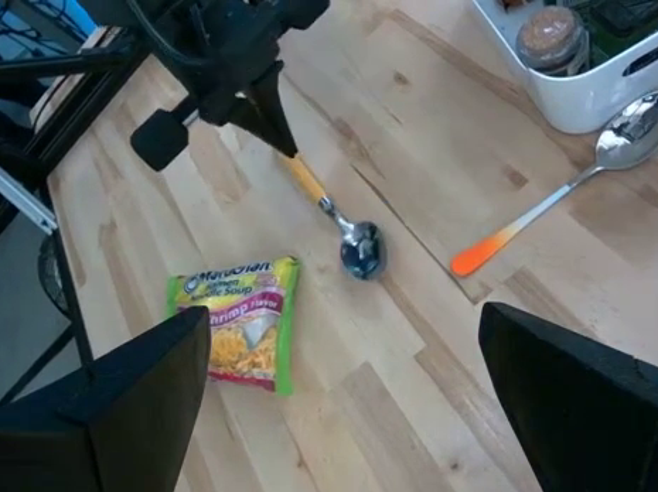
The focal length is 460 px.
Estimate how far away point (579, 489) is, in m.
0.080
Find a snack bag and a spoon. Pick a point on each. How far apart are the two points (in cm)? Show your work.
Snack bag: at (246, 291), depth ~ 38.2 cm
Spoon: at (636, 133), depth ~ 28.1 cm
Difference across the image ~ 27.5 cm
Depth difference = 38.2 - 28.1 = 10.1 cm
Distance = sqrt(difference across the image**2 + depth difference**2) = sqrt(27.5**2 + 10.1**2) = 29.3 cm
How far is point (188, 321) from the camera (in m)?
0.096
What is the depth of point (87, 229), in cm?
60.9
